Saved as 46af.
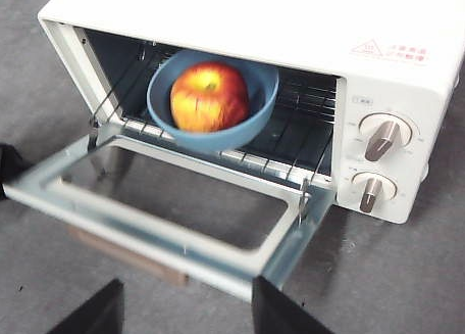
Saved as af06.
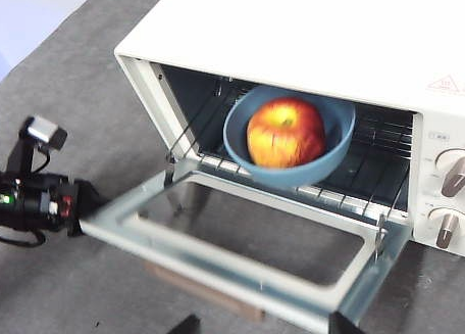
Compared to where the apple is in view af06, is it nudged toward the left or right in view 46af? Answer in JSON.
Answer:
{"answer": "left"}
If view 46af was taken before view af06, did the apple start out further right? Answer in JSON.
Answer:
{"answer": "no"}
